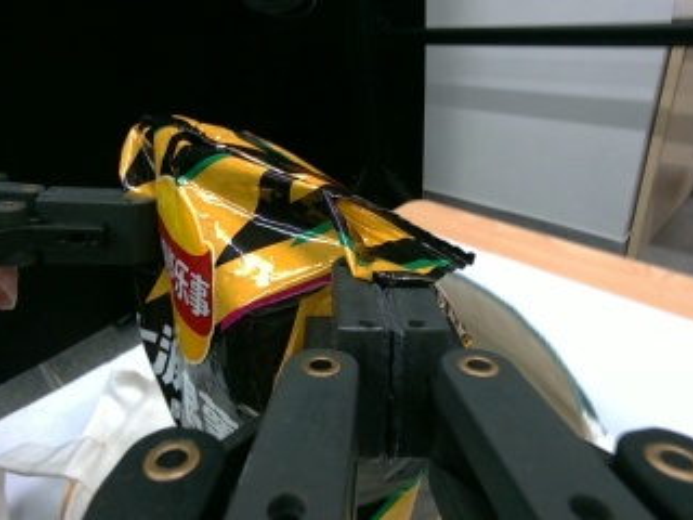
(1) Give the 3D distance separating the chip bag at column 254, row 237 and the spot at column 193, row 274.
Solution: I get 0.027m.
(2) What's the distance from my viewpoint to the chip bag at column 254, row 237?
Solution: Close to 0.142m.
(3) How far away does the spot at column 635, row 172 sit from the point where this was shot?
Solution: Its depth is about 1.313m.
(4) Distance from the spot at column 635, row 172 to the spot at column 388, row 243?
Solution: The distance is about 1.432m.
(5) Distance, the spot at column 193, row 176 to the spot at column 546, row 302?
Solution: Looks like 0.345m.
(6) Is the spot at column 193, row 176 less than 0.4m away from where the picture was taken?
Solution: yes
